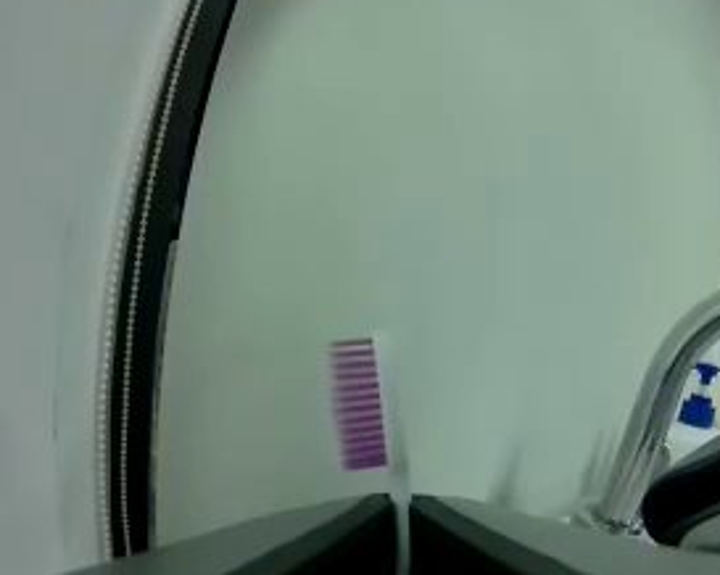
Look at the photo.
What's the difference between how far the spot at pixel (294, 109) is and how far the spot at pixel (96, 154) is from the camera?
=> about 3.0 inches
Looking at this photo, is the spot at pixel (462, 109) or the spot at pixel (526, 415) farther from where the picture was taken?
=> the spot at pixel (526, 415)
The spot at pixel (130, 180) from the spot at pixel (72, 557), distance?
=> about 10.7 inches
what depth is the spot at pixel (130, 180) at
=> about 9.4 inches
From the camera, how far is the spot at pixel (594, 204)?
=> about 20.7 inches
How far is the spot at pixel (526, 415) away from the spot at pixel (462, 109)?
=> about 14.9 inches
Where along the depth axis is the spot at pixel (72, 557), counting from the camera?
=> about 8.9 inches
